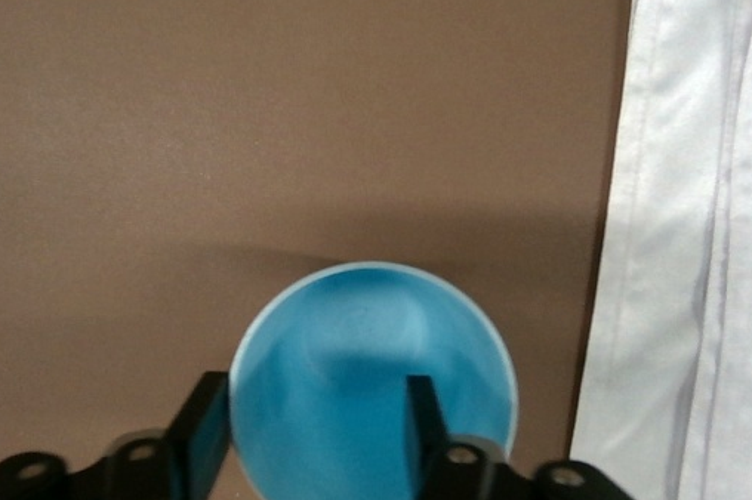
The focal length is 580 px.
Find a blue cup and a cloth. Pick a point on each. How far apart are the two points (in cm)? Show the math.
Blue cup: at (326, 358), depth ≈ 21.1 cm
Cloth: at (700, 400), depth ≈ 23.1 cm
Gap in the image plane ≈ 15.3 cm
Depth gap = 23.1 − 21.1 = 2.0 cm
Straight-line distance = √(gap in the image plane² + depth gap²) = √(15.3² + 2.0²) = 15.4 cm
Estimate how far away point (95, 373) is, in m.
0.232
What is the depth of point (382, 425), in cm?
19.8
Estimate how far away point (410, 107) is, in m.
0.233
